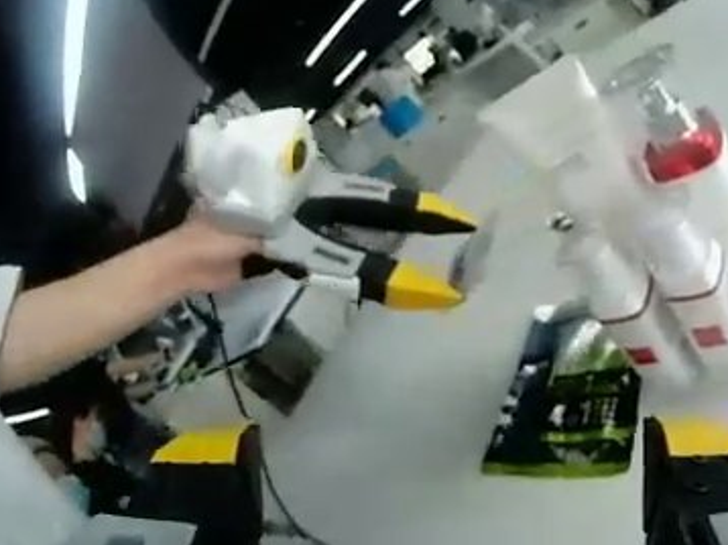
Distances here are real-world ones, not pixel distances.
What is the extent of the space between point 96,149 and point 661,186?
1.110m

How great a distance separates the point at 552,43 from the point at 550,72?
237.9cm

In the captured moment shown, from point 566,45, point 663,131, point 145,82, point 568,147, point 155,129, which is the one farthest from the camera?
point 566,45

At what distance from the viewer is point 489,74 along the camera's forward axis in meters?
1.909

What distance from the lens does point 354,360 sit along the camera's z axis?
63.8 cm

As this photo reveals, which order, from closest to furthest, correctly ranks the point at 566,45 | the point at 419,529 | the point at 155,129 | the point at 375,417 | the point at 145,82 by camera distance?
the point at 419,529 < the point at 375,417 < the point at 145,82 < the point at 155,129 < the point at 566,45

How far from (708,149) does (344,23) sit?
489.4cm

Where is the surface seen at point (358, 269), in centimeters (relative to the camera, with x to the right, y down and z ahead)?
(-0.3, -0.2, 27.6)

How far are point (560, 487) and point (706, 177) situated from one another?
7.56 inches

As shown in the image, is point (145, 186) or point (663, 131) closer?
point (663, 131)

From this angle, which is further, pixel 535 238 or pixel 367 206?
pixel 535 238

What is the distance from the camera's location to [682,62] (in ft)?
1.513

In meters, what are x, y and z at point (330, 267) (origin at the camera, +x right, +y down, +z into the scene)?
(-0.022, -0.003, 0.277)

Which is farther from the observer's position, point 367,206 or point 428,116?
point 428,116

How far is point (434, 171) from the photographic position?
2.933 metres

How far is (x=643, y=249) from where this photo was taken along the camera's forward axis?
14.9 cm

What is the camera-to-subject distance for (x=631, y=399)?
21.6 centimetres

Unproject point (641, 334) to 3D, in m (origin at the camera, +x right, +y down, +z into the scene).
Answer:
(0.127, 0.032, 0.170)

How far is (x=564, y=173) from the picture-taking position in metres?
0.191

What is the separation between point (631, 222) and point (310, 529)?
0.409 meters

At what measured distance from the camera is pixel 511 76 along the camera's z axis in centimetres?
184.3

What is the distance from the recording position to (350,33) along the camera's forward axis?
14.173 feet

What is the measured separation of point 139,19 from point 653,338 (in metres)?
0.794
